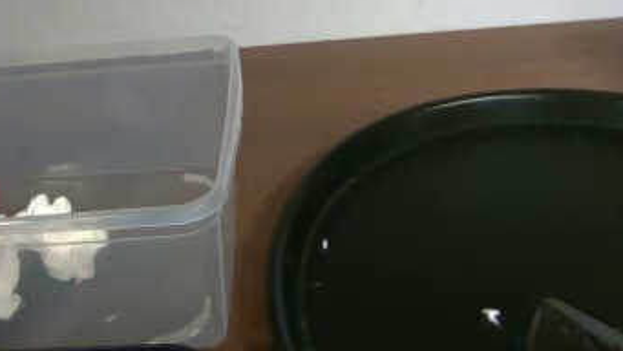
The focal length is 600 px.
Operator: depth of the spot at (300, 291)
Tell me briefly.
Robot: About 32.8cm from the camera.
Operator: Does the camera see the spot at (178, 313) from a shorter distance than the spot at (452, 119)?
Robot: Yes
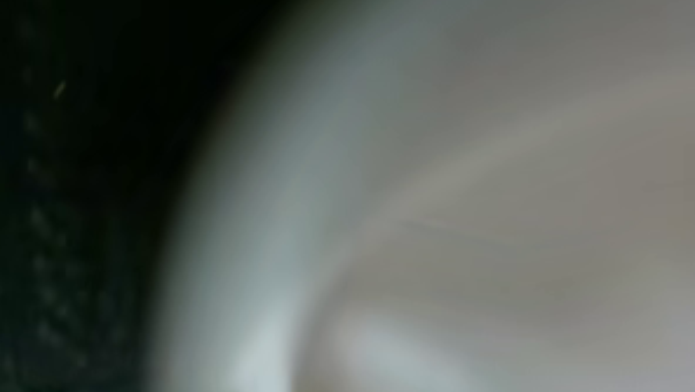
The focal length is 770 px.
Operator: depth of the spot at (146, 369)
Tell me briefly.
Robot: About 11.8cm from the camera.
Operator: Does the camera see the spot at (658, 374) from a shorter distance than the spot at (196, 92)?
Robot: No
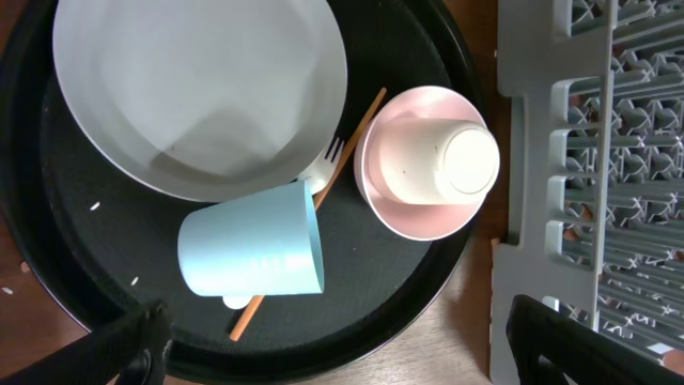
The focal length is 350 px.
Operator: depth of the spot at (87, 344)
Tell me briefly.
Robot: About 6.7cm from the camera.
Operator: Does the camera see the spot at (568, 348) from a shorter distance than the spot at (172, 92)?
Robot: Yes
